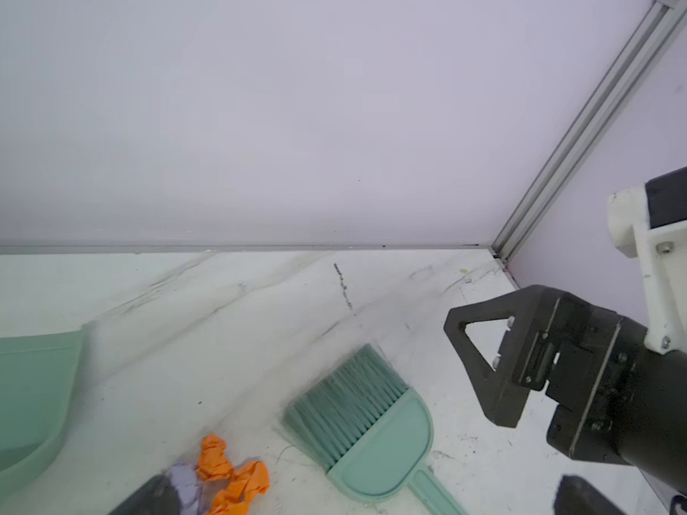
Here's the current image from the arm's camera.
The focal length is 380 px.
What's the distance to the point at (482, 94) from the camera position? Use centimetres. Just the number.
44.8

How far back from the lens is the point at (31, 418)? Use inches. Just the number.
11.4

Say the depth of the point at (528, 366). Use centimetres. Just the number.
17.2

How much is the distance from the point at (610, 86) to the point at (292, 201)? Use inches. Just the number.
16.8

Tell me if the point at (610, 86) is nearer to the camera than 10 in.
No

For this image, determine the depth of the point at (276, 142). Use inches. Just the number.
16.5

